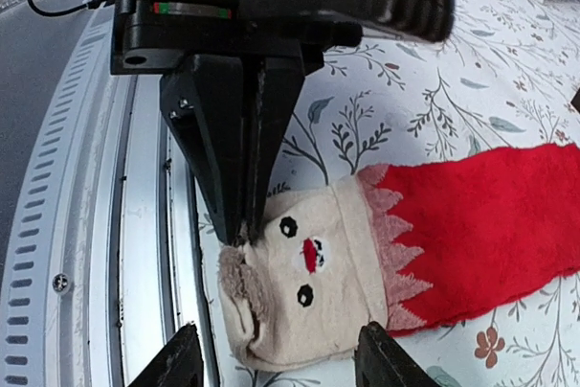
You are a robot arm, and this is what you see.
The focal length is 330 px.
(1) Camera frame question: should the TCP go up or down to point at the floral cloth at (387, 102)?
Solution: up
(2) How much should the hand move up or down, in its own frame, to line up with the red knit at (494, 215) (cm)? Digits only. Positive means up.
Solution: 1
(3) Need depth of the floral cloth from the camera. (in cm) Digits only.
Solution: 21
